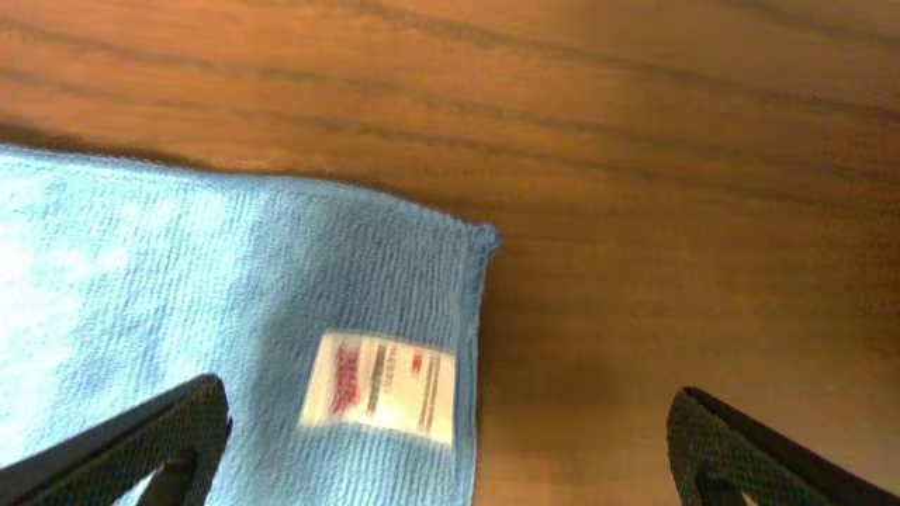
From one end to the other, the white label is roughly 3.5 cm.
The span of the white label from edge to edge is 2.1 cm.
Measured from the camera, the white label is 11.2 cm away.
